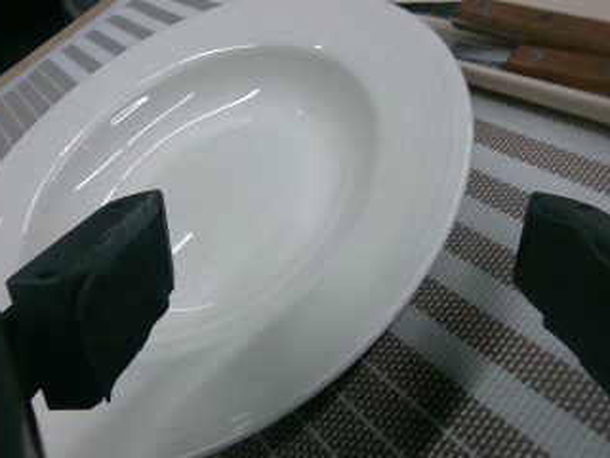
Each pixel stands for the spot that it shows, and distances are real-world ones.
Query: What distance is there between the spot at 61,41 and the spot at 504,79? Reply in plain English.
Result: Close to 38.1 cm.
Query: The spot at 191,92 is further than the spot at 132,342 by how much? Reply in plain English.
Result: By about 13.6 cm.
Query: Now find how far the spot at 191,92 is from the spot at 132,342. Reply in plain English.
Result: It comes to 16.7 cm.
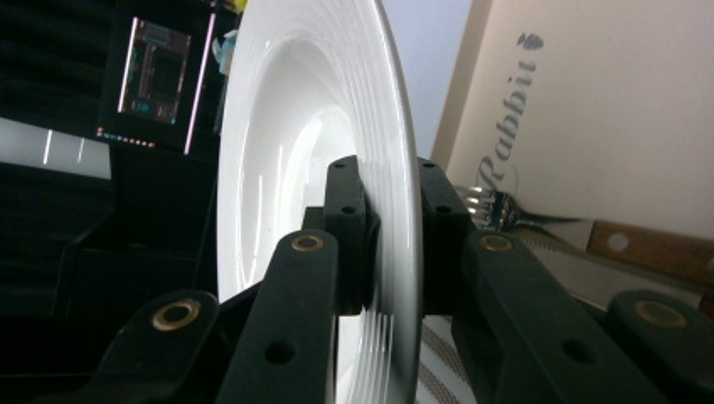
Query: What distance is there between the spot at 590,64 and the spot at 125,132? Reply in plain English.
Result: Close to 175.9 cm.
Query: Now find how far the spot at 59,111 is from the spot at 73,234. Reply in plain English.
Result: It comes to 63.9 cm.
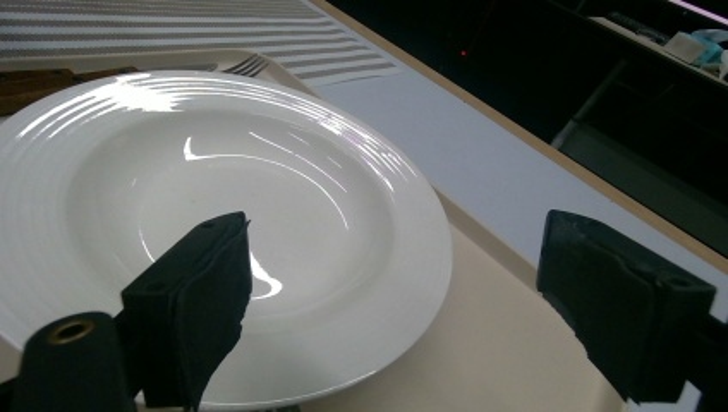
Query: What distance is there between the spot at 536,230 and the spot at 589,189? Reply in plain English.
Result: Close to 14.4 cm.
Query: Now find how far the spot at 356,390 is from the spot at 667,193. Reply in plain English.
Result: It comes to 177.9 cm.
